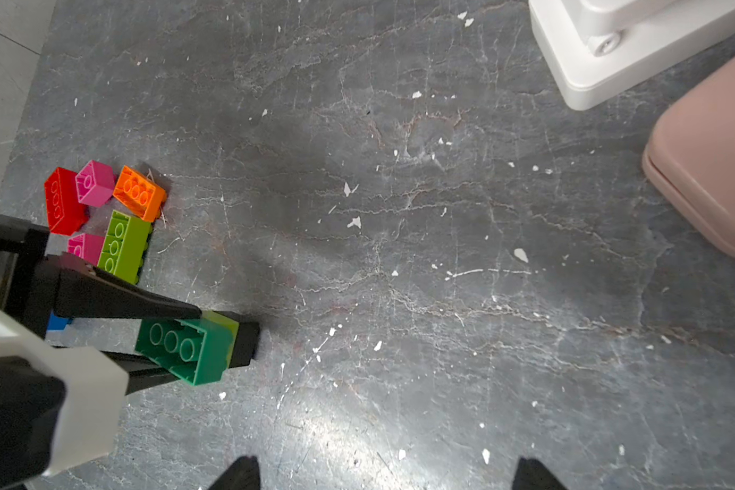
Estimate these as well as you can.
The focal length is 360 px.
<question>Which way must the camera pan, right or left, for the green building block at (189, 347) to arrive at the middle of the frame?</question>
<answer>Left.</answer>
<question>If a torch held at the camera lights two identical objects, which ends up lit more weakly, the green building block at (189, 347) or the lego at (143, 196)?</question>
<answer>The lego.</answer>
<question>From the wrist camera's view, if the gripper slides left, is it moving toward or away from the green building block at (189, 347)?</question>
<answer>Toward.</answer>
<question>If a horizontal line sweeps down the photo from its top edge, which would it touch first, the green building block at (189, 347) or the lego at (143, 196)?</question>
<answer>The lego.</answer>
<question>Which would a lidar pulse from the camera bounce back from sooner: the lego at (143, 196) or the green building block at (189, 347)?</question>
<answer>The green building block.</answer>
